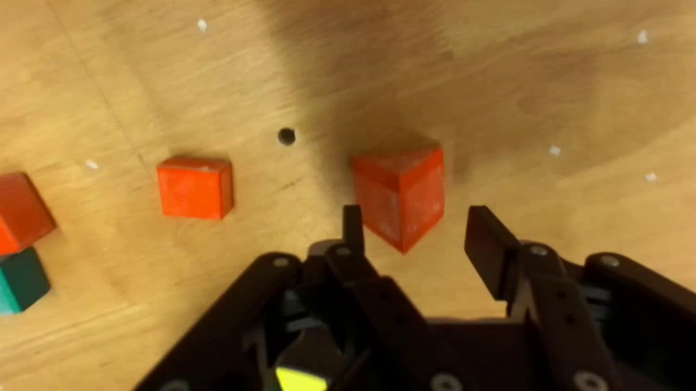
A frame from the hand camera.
Of the small red block and the red wedge, the camera is closer to the red wedge.
Edge to edge, the small red block spans 3.6 centimeters.
The direct distance between the red wedge at pixel (400,189) and the small red block at pixel (190,191) works out to 10.7 centimeters.
